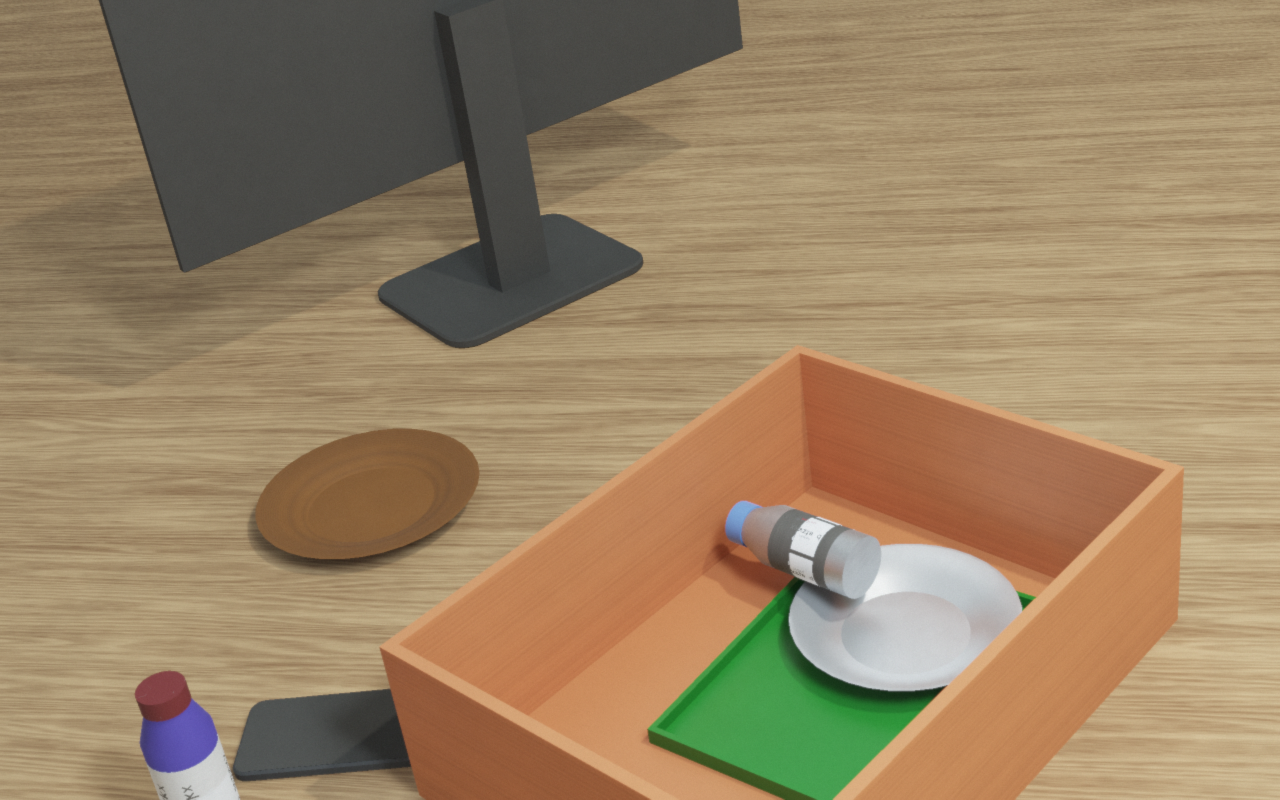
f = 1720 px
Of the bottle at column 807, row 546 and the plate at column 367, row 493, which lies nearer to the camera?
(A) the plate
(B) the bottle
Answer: B
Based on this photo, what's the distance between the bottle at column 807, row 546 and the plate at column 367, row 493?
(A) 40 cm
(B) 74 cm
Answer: A
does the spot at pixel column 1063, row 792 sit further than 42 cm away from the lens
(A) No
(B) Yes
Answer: B
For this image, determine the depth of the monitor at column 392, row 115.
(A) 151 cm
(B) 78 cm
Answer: A
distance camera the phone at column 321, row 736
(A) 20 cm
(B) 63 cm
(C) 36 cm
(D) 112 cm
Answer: D
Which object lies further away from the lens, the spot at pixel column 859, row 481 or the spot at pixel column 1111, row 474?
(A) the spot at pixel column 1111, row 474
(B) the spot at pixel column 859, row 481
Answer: B
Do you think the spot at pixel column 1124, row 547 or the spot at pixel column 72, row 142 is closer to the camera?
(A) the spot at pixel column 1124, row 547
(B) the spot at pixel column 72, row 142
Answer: A
